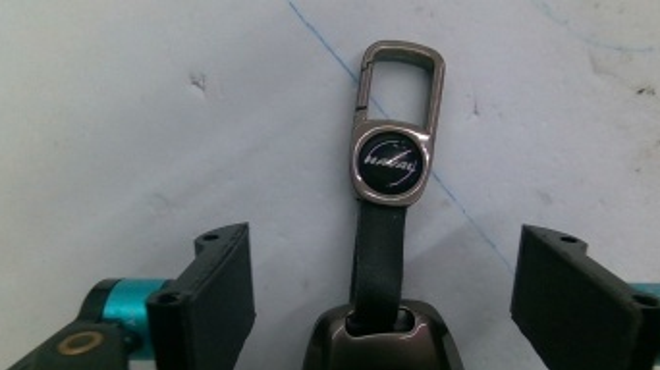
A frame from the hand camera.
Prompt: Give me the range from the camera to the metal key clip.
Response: It's about 10.2 cm away.

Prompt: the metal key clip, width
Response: About 2.0 cm, judging by the image.

